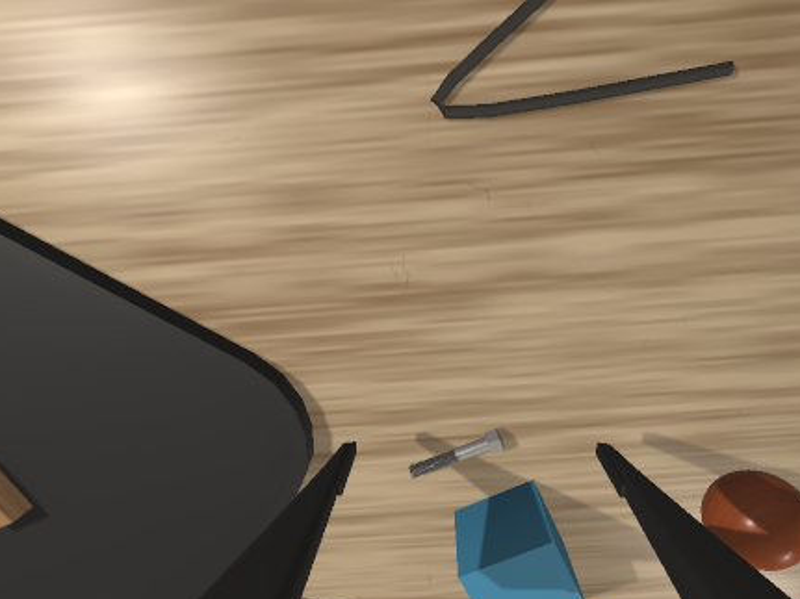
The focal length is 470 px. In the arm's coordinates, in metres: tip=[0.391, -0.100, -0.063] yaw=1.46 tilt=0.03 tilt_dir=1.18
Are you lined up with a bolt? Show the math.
Bolt: at (459, 453)
Spot straight below the gripper: (469, 408)
Gap right in the picture ≈ -0.004 m
Gap up in the picture ≈ -0.018 m
Picture right, in the arm's axes = (cos(yaw), sin(yaw)) = (cos(1.46), sin(1.46)) = (0.111, 0.994)
Picture up, in the arm's axes = (-sin(yaw), cos(yaw)) = (-0.994, 0.111)
Move = gap right · picture right + gap up · picture up = -0.004 · (0.111, 0.994) + (-0.018) · (-0.994, 0.111) = (0.017, -0.006) m
Target = tip + move = (0.391, -0.100) + (0.017, -0.006) = (0.408, -0.106) m
Distance to move = √(0.017² + (-0.006)²) = 0.018 m
Lined up (within 0.02 m)? 0.018 < 0.02, so yes
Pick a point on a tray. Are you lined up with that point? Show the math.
Tray: at (103, 468)
Spot straight below the gripper: (469, 408)
Gap right in the picture ≈ -0.160 m
Gap up in the picture ≈ -0.026 m
Picture right, in the arm's axes = (cos(yaw), sin(yaw)) = (cos(1.46), sin(1.46)) = (0.111, 0.994)
Picture up, in the arm's axes = (-sin(yaw), cos(yaw)) = (-0.994, 0.111)
Move = gap right · picture right + gap up · picture up = -0.160 · (0.111, 0.994) + (-0.026) · (-0.994, 0.111) = (0.008, -0.162) m
Target = tip + move = (0.391, -0.100) + (0.008, -0.162) = (0.399, -0.262) m
Distance to move = √(0.008² + (-0.162)²) = 0.162 m
Lined up (within 0.02 m)? 0.162 ≥ 0.02, so no
